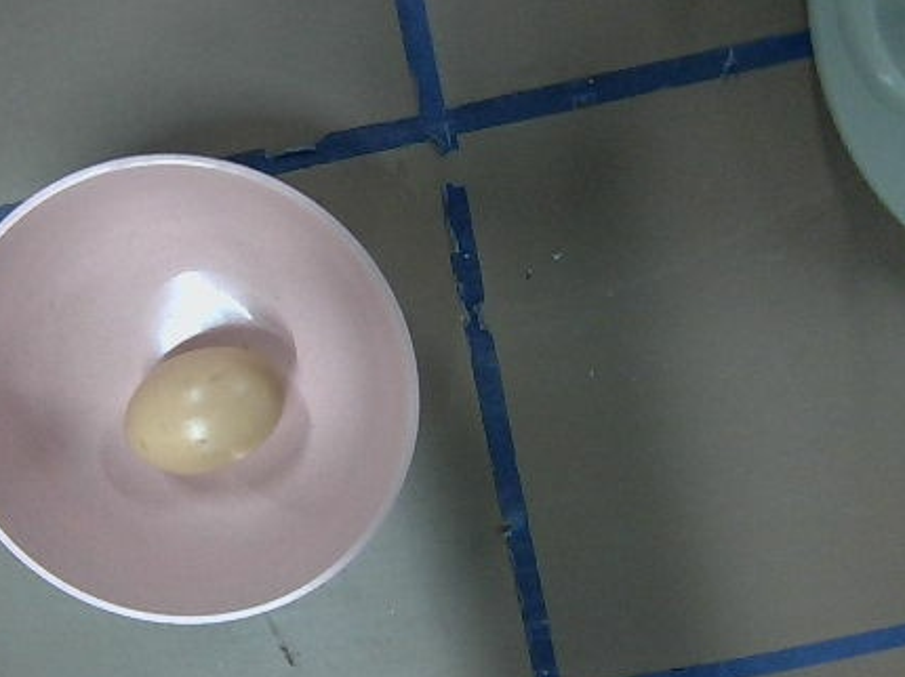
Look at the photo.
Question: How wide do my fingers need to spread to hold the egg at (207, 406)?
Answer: Looks like 0.053 m.

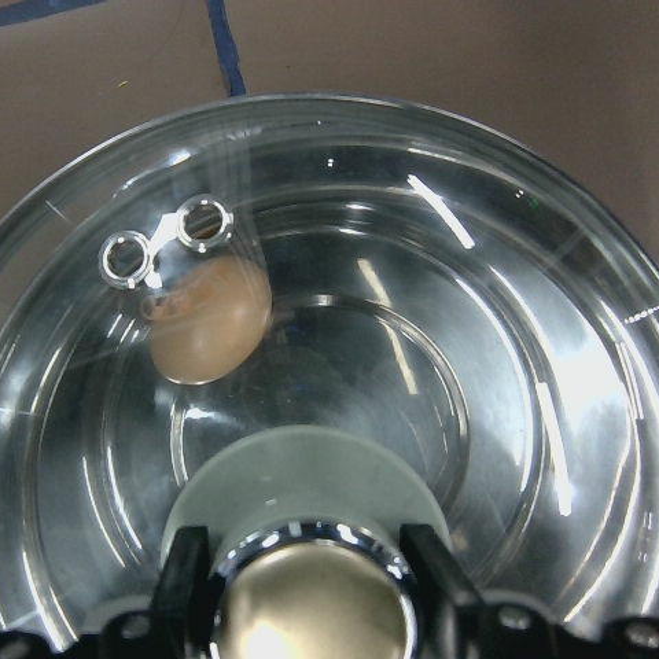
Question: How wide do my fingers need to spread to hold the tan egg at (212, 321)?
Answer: Looks like 0.057 m.

